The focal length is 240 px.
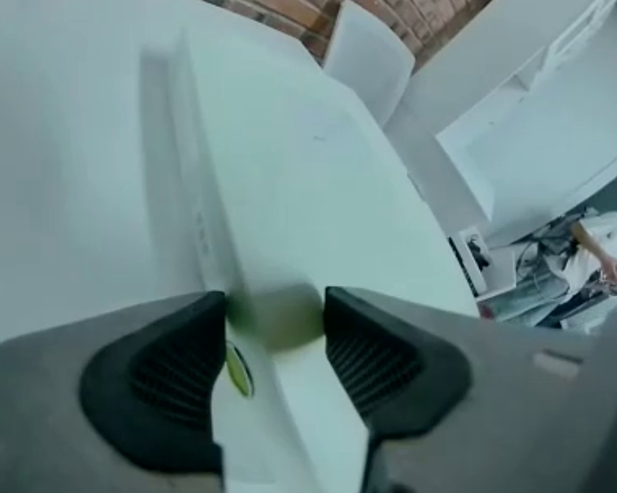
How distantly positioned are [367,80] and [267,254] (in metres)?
0.730

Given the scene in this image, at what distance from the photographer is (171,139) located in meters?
0.157

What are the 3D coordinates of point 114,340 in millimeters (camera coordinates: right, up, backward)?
(-48, -28, -54)

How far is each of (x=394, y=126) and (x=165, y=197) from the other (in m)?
0.955

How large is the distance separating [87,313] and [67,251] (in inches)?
1.34

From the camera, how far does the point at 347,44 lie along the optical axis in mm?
465

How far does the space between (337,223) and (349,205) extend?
0.64 inches

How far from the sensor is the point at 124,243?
0.118m

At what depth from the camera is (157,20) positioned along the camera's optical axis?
179 millimetres

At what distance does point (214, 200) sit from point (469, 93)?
96.2 cm

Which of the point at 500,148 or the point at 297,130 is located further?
the point at 500,148

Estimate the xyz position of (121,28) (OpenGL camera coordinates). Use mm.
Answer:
(-196, 217, -143)

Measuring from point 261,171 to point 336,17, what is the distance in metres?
0.624

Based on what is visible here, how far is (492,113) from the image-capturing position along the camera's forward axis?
113.9 cm

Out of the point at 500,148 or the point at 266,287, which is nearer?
the point at 266,287

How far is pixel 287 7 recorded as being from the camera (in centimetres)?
36.3

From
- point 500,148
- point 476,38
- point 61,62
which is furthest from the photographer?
point 500,148

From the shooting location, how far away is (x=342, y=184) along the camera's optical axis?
14.4cm

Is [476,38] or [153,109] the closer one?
[153,109]

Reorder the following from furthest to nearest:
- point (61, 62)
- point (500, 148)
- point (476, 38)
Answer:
point (500, 148), point (476, 38), point (61, 62)

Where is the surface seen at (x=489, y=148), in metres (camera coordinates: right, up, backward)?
(1.343, 0.617, -1.521)

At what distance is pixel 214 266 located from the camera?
11.1 cm

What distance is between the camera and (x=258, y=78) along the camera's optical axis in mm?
127
